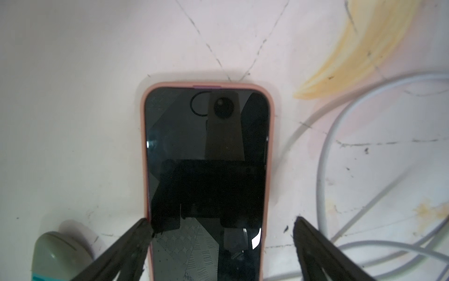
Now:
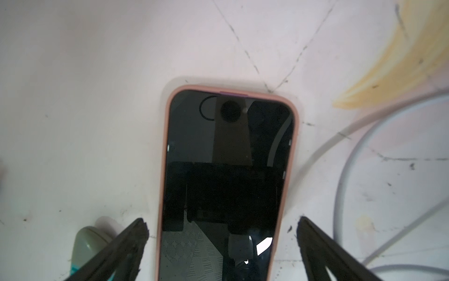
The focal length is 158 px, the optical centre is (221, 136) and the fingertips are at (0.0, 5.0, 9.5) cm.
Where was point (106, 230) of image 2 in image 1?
[72, 234]
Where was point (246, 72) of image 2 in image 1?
[208, 65]
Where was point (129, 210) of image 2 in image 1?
[96, 211]
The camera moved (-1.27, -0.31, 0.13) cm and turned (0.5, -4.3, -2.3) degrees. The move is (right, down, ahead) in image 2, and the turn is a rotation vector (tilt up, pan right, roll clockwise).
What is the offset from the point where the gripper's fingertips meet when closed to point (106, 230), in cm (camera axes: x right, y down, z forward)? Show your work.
Match in image 1: (72, 234)
Lens distortion: small
Corrected for the turn = (72, 234) rotated by (-0.5, 4.3, 2.3) degrees = (89, 224)
Parallax in x = 89 - 106 = -17 px
Pixels from centre = 89 - 221 = -132 px
Depth = (focal length × move right - pixels from centre × move ahead) / parallax = (158 × (-1.27) - (-132) × 0.13) / (-17) = (-200.66 - (-17.16)) / (-17) = -183.5 / (-17) = 10.8 cm
Right of the camera ≈ -7.9 cm
Down from the camera ≈ 6.0 cm
From the fingertips = (right, down, depth) - fingertips = (-7.9, 6.0, 10.8) - (0.0, 5.0, 9.5) = (-7.9, 1.0, 1.3) cm
Between the fingers? no
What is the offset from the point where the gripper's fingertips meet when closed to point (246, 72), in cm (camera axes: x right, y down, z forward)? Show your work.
Match in image 1: (208, 65)
Lens distortion: small
Corrected for the turn = (208, 65) rotated by (-0.5, 4.3, 2.3) degrees = (223, 67)
Parallax in x = 223 - 246 = -23 px
Pixels from centre = 223 - 221 = 2 px
Depth = (focal length × move right - pixels from centre × move ahead) / parallax = (158 × (-1.27) - 2 × 0.13) / (-23) = (-200.66 - 0.26) / (-23) = -200.92 / (-23) = 8.7 cm
Right of the camera = (x - centre x) × depth / focal length = (246 - 221) × 8.7 / 158 = 1.4 cm
Down from the camera = (y - centre y) × depth / focal length = (72 - 136) × 8.7 / 158 = -3.5 cm
From the fingertips = (right, down, depth) - fingertips = (1.4, -3.5, 8.7) - (0.0, 5.0, 9.5) = (1.4, -8.5, -0.8) cm
Between the fingers? no
